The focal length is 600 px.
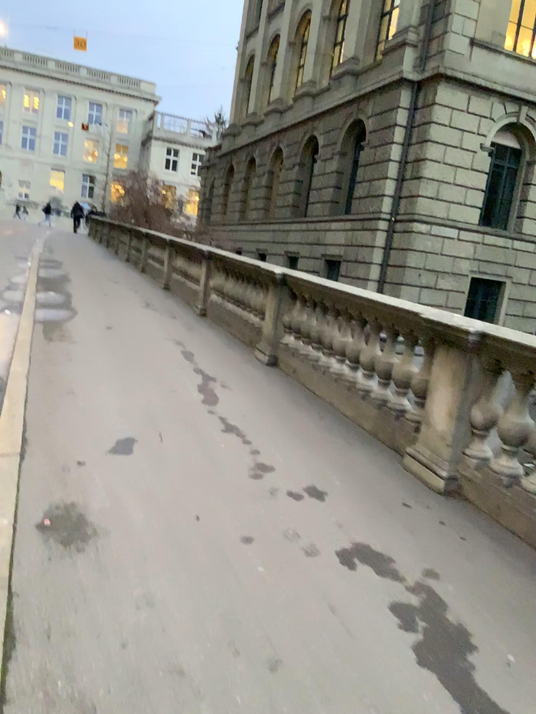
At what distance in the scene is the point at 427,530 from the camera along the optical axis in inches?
126

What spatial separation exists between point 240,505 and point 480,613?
130 centimetres

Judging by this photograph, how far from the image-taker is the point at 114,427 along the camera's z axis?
4.10m

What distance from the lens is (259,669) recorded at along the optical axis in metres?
2.05

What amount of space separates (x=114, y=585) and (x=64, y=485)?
95cm

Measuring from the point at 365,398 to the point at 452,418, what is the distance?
116 cm

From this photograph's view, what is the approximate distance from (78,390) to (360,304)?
7.81ft

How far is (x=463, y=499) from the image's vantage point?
361 centimetres

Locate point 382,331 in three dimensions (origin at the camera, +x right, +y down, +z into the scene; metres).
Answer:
(0.93, -0.14, 4.78)

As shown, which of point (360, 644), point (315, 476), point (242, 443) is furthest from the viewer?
point (242, 443)

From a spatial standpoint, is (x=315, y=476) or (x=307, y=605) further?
(x=315, y=476)

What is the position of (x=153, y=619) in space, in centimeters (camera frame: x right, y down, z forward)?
(-42, 101, 223)

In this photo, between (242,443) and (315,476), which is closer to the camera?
(315,476)

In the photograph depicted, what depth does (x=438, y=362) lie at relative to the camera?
3.82 metres

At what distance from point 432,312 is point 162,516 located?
2.12m

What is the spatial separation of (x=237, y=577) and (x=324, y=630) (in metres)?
0.45

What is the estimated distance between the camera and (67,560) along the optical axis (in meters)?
2.52

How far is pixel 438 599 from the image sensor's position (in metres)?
2.60

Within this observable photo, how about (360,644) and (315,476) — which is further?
(315,476)

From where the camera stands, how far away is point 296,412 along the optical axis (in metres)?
4.98

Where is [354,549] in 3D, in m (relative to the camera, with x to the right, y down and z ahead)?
(0.43, 0.98, 2.93)

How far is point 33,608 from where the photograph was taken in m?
2.19

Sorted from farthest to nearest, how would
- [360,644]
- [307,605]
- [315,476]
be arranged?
1. [315,476]
2. [307,605]
3. [360,644]
